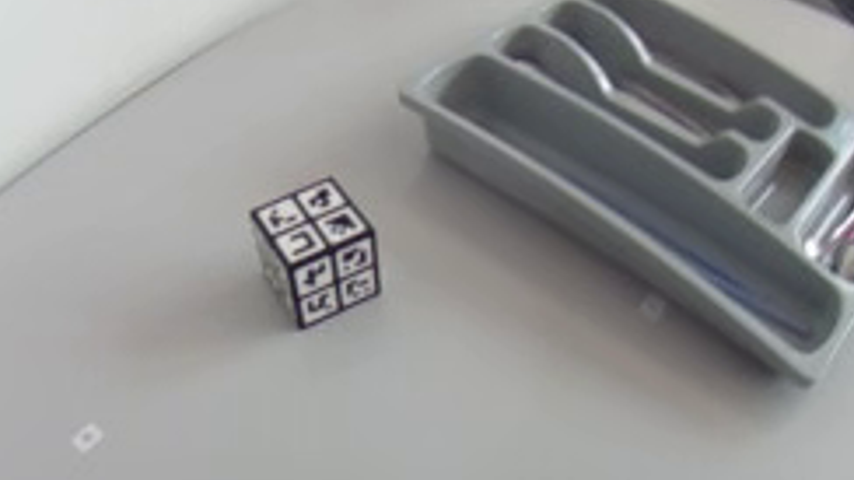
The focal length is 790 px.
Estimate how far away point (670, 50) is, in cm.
65.9
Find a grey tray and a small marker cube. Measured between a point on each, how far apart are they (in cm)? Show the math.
Grey tray: pixel (729, 176), depth: about 55.0 cm
Small marker cube: pixel (309, 229), depth: about 48.8 cm
Offset across the image: about 31.5 cm
Depth offset = 55.0 - 48.8 = 6.2 cm
Distance = sqrt(offset across the image^2 + depth offset^2) = sqrt(31.5^2 + 6.2^2) = 32.1 cm
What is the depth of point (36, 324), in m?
0.54
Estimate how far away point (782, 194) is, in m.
0.55
